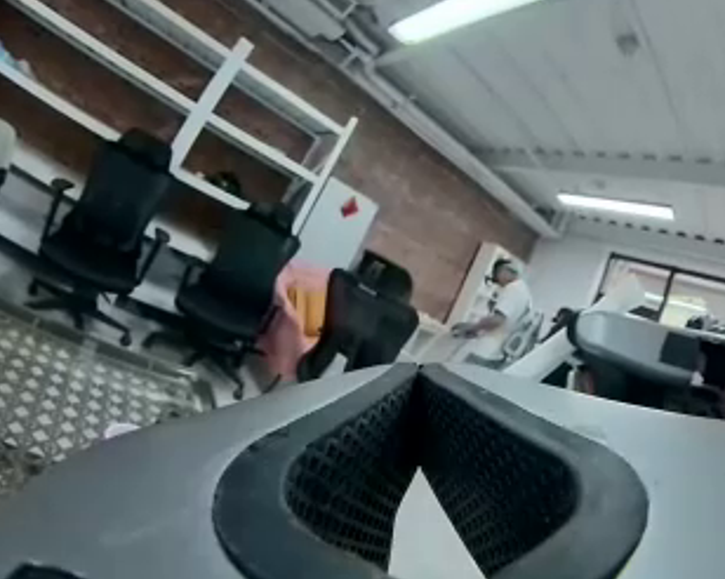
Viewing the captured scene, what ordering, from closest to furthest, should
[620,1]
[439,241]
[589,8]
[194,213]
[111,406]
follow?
[111,406] → [620,1] → [589,8] → [194,213] → [439,241]

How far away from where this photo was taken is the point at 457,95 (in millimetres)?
2943

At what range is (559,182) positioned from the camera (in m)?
3.67

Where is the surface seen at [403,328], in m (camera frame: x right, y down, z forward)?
(0.175, 0.170, 1.564)

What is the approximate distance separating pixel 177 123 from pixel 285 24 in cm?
120.9

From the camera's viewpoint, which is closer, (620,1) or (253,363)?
(620,1)

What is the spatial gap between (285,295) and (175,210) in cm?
119.1

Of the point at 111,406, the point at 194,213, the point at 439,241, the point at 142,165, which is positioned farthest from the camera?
the point at 439,241

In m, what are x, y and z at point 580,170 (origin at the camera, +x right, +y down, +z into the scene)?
(2.015, -1.020, 2.784)

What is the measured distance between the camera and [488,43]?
6.600 ft

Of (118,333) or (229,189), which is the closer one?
(118,333)

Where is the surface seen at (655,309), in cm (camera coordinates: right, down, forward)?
(354.2, 44.9, 363.0)

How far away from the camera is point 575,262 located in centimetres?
449.0

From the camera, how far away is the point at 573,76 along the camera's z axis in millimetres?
1895

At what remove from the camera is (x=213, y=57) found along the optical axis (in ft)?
6.87

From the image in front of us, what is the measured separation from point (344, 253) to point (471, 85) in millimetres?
1846

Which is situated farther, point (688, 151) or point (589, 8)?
point (688, 151)

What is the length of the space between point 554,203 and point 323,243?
3.47 metres

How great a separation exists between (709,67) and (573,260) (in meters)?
3.60

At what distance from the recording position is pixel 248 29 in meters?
2.37

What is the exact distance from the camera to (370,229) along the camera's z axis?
3559 millimetres

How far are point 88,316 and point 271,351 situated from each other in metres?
1.09

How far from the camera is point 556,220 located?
180.38 inches
